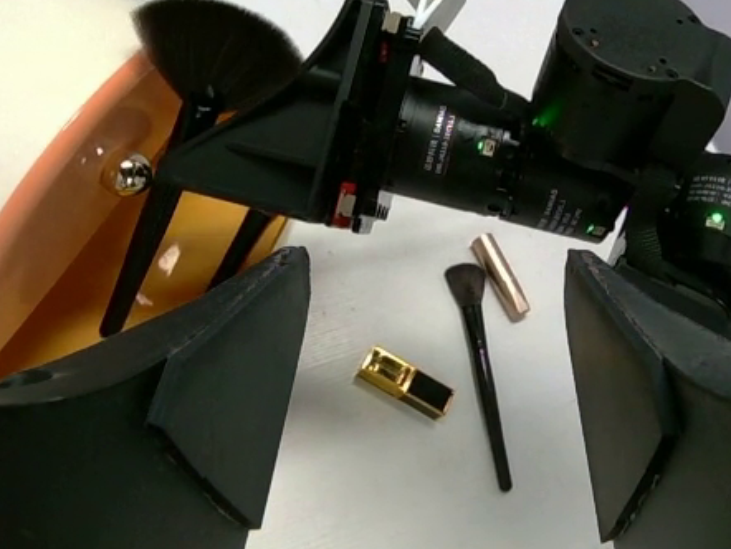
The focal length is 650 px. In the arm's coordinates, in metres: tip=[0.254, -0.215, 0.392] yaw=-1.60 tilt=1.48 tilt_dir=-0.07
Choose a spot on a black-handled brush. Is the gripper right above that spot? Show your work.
Black-handled brush: pixel (467, 275)
Spot straight below the gripper: (228, 492)
Offset right in the image ≈ 0.169 m
Offset up in the image ≈ 0.189 m
Image right, in the arm's axes = (cos(yaw), sin(yaw)) = (cos(-1.60), sin(-1.60)) = (-0.029, -1.000)
Image up, in the arm's axes = (-sin(yaw), cos(yaw)) = (1.000, -0.029)
Move = offset right × image right + offset up × image up = 0.169 × (-0.029, -1.000) + 0.189 × (1.000, -0.029) = (0.184, -0.174) m
Goal = tip + move = (0.254, -0.215) + (0.184, -0.174) = (0.438, -0.389) m
Length of the move = √(0.184² + (-0.174)²) = 0.253 m
Lined up (within 0.02 m)? 0.253 ≥ 0.02, so no
